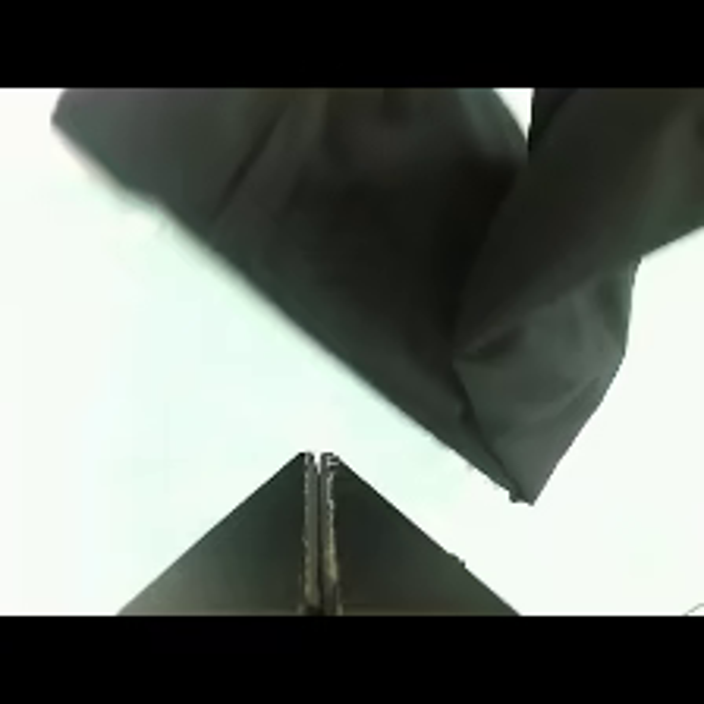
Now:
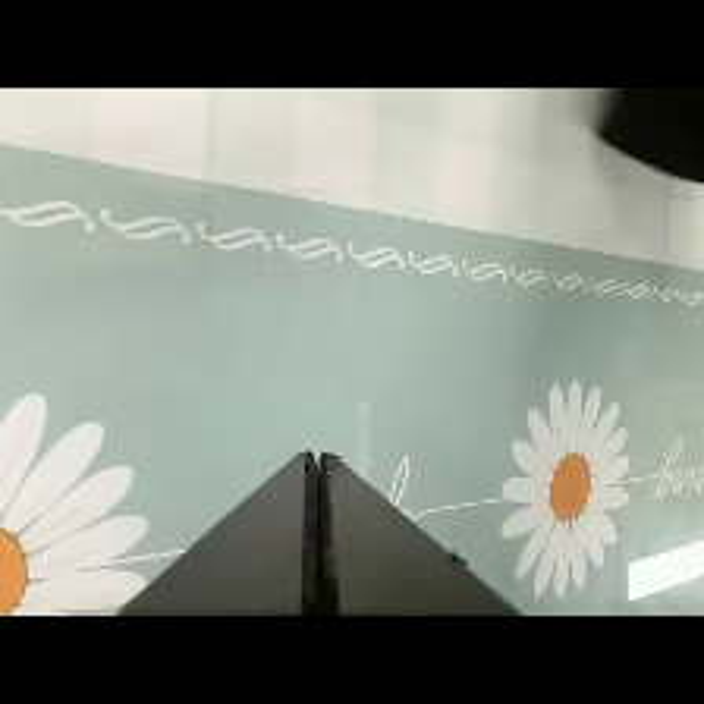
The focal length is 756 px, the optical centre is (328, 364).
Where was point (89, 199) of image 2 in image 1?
out of view
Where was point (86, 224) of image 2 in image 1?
out of view
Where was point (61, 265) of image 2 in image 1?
out of view
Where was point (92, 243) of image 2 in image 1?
out of view
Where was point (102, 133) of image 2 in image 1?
out of view
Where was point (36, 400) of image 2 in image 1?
out of view
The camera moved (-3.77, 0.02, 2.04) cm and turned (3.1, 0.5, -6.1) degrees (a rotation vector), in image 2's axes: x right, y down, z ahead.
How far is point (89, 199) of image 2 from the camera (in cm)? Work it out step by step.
Same point in image 1: out of view, so can't triangulate
Estimated depth ≈ 24.4 cm
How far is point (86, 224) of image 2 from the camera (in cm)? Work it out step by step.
Same point in image 1: out of view, so can't triangulate
Estimated depth ≈ 24.4 cm
